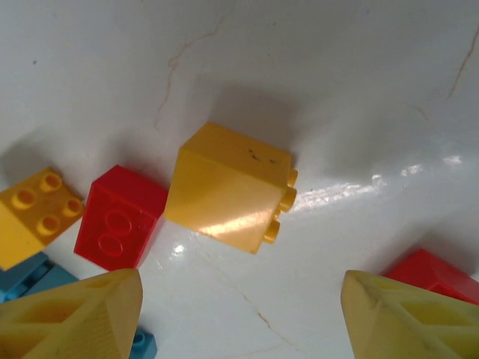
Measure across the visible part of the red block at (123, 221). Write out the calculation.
Physical span ~ 3.2 cm
Edges: (86, 207), (152, 233)
Apparent span = sqrt((152 - 86)**2 + (233 - 207)**2) = 71 px
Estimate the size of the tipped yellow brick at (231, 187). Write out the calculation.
Physical span ~ 4.2 cm
Edges: (175, 166), (288, 210)
Apparent span = sqrt((288 - 175)**2 + (210 - 166)**2) = 121 px
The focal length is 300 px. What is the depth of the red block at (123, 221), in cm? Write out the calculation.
Depth = focal length * physical span / apparent span = 300 * 3.2 / 71 = 13.5 cm
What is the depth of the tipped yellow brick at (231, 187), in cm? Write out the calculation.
Depth = focal length * physical span / apparent span = 300 * 4.2 / 121 = 10.4 cm
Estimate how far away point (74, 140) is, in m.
0.143
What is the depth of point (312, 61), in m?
0.106
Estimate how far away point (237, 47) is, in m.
0.109
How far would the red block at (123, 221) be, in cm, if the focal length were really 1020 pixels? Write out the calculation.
Depth = focal length * physical span / apparent span = 1020 * 3.2 / 71 = 46.0 cm
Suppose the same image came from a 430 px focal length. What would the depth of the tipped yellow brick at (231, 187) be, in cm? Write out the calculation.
Depth = focal length * physical span / apparent span = 430 * 4.2 / 121 = 14.9 cm
